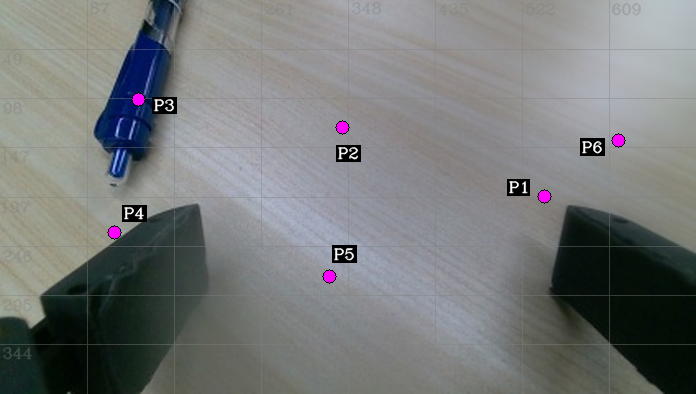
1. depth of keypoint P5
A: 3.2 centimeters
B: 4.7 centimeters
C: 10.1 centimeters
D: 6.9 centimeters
C
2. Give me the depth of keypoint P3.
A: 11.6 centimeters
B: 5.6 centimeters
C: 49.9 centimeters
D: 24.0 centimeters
A
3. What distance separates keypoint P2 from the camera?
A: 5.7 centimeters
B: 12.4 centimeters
B
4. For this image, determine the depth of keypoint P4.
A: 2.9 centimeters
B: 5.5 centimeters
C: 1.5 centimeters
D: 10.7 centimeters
D
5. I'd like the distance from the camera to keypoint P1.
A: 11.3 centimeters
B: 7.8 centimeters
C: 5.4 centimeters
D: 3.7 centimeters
A
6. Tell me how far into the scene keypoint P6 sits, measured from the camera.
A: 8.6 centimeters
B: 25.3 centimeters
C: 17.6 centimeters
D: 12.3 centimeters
D
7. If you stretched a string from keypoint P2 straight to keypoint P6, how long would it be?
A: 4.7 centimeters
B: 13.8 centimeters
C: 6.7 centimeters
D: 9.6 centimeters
D
